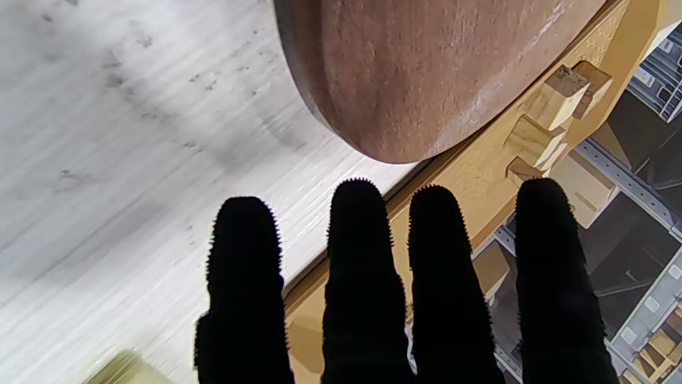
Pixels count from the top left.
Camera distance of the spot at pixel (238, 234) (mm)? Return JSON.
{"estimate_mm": 103}
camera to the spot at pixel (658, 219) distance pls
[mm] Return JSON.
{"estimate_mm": 507}
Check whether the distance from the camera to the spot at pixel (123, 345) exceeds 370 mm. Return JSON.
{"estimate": false}
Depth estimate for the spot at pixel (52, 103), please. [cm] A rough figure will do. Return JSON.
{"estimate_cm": 9}
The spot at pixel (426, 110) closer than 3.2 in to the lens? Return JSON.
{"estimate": false}
